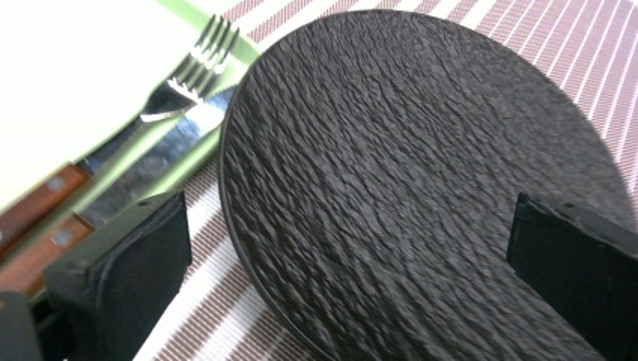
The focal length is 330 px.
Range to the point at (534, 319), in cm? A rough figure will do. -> Its depth is about 14 centimetres.
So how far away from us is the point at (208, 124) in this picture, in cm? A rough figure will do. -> Roughly 16 centimetres.
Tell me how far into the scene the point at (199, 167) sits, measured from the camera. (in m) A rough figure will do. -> Maybe 0.16 metres.
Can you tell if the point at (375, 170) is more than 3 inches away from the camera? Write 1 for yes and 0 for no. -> 1
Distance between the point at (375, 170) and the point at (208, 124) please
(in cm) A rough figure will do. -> My estimate is 9 centimetres.
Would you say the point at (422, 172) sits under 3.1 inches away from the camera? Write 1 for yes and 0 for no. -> 0
